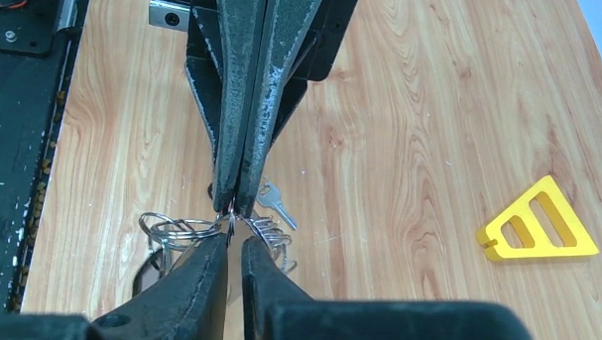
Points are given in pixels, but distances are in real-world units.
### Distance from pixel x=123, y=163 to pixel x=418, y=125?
About 329 mm.

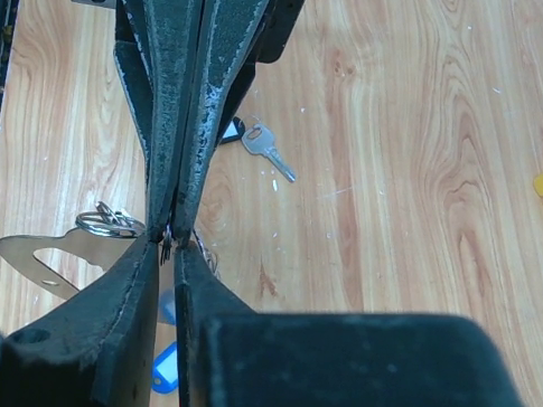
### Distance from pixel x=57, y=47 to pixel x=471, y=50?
About 359 mm.

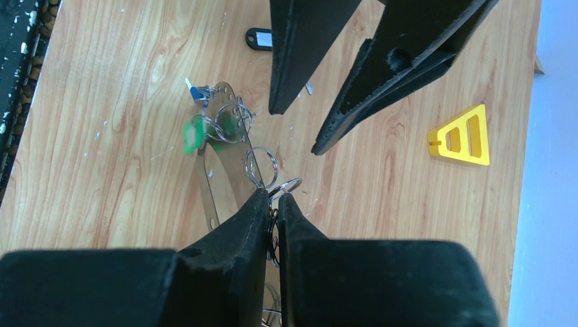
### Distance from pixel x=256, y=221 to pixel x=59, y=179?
About 193 mm.

